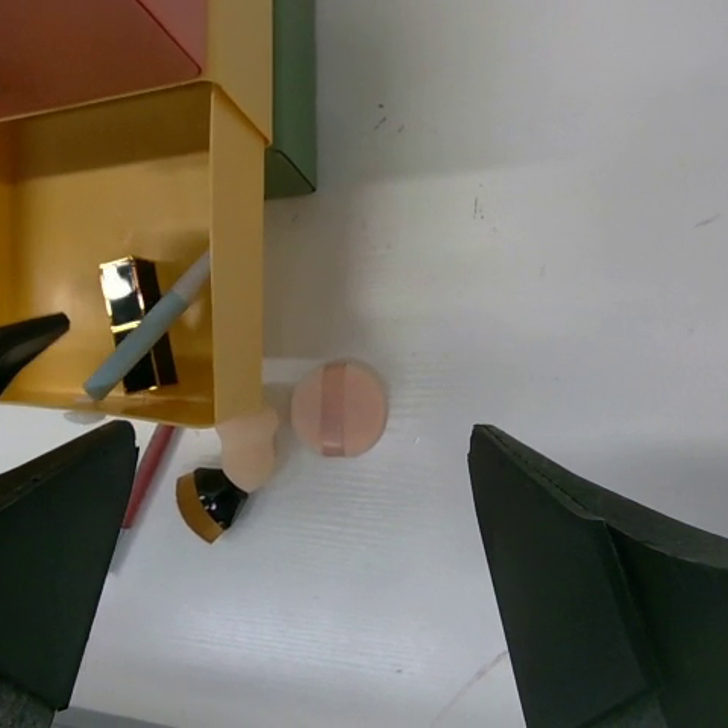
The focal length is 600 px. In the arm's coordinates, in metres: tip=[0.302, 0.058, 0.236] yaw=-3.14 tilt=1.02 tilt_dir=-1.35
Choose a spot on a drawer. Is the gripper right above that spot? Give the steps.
Drawer: pixel (55, 53)
Spot straight below the gripper: (437, 432)
Offset right in the picture ≈ -0.119 m
Offset up in the picture ≈ 0.149 m
Picture right, in the arm's axes = (cos(yaw), sin(yaw)) = (cos(-3.14), sin(-3.14)) = (-1.000, -0.002)
Picture up, in the arm's axes = (-sin(yaw), cos(yaw)) = (0.002, -1.000)
Move = offset right × picture right + offset up × picture up = -0.119 × (-1.000, -0.002) + 0.149 × (0.002, -1.000) = (0.119, -0.149) m
Goal = tip + move = (0.302, 0.058) + (0.119, -0.149) = (0.421, -0.091) m
Length of the move = √(0.119² + (-0.149)²) = 0.191 m
Lined up (within 0.02 m)? 0.191 ≥ 0.02, so no
